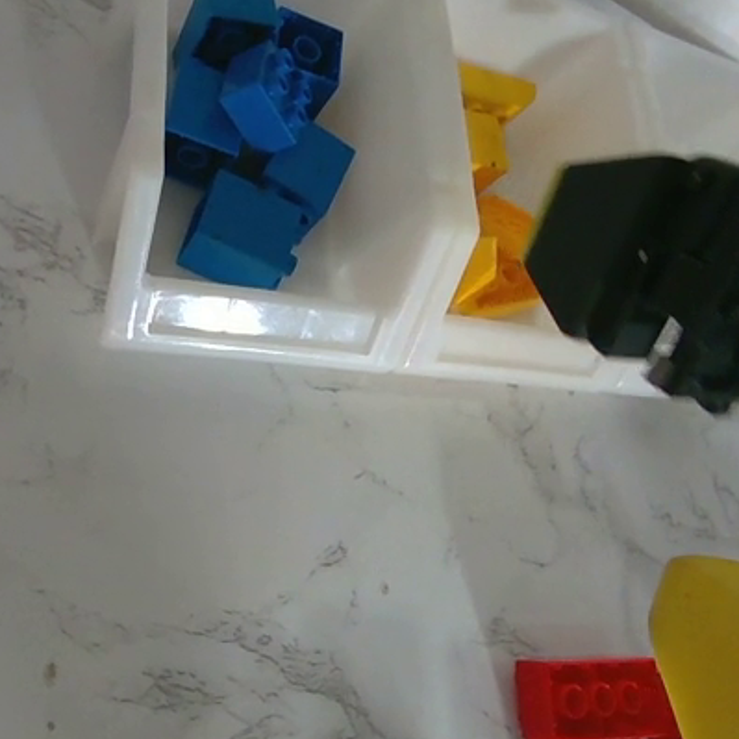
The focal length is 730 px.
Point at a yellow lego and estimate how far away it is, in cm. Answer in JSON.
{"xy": [488, 143], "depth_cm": 35.7}
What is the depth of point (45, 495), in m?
0.260
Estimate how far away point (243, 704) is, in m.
0.266
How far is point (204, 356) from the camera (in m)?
0.274
